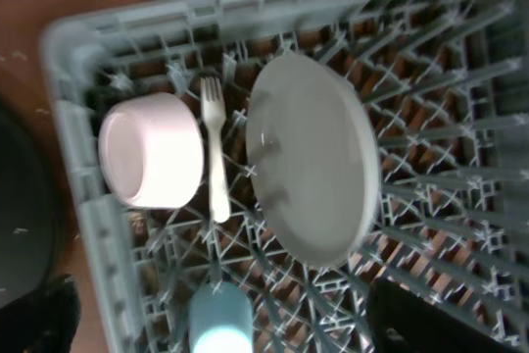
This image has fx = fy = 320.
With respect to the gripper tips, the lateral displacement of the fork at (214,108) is 0.7 centimetres to the left.
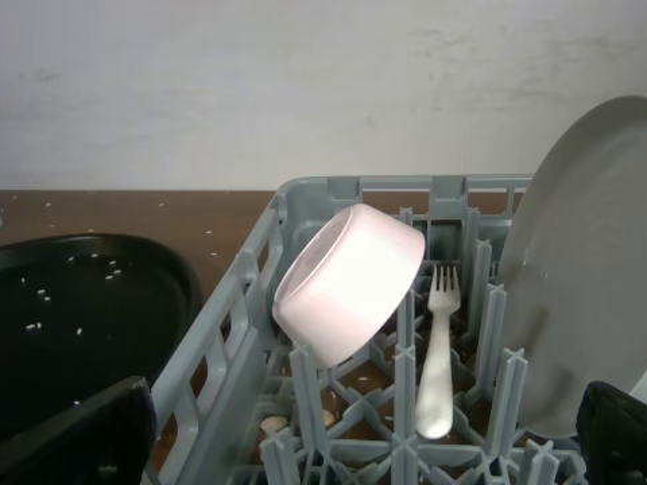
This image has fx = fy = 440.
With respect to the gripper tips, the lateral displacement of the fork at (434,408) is 4.3 centimetres to the right.
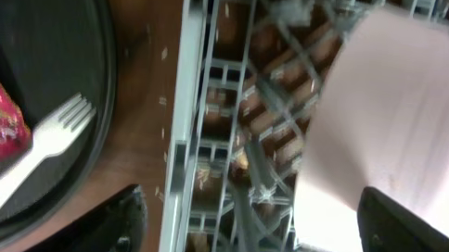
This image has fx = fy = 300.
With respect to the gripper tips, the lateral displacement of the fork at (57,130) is 15.1 centimetres to the left.
